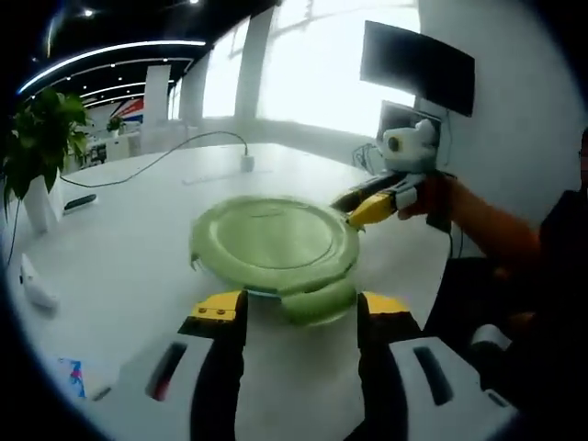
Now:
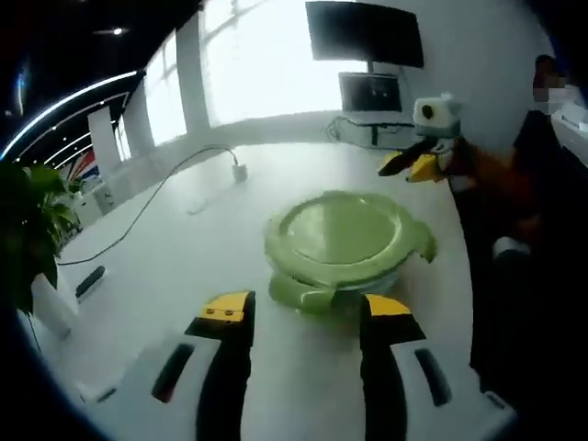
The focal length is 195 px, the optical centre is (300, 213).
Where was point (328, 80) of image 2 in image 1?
[375, 106]
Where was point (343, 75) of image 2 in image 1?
[386, 104]
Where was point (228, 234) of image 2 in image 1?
[195, 210]
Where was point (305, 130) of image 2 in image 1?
[339, 149]
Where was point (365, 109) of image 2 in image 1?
hidden
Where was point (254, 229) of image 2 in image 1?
hidden
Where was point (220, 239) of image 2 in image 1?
[187, 211]
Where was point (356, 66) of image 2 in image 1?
[402, 98]
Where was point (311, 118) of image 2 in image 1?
[349, 140]
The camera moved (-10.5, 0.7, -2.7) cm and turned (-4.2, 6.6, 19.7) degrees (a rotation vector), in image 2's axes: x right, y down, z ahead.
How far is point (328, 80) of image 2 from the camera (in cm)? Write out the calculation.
In image 1: (375, 106)
Lens distortion: too large to triangulate
Depth ≈ 123.5 cm
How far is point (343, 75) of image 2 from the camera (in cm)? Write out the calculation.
In image 1: (386, 104)
Lens distortion: too large to triangulate
Depth ≈ 84.8 cm
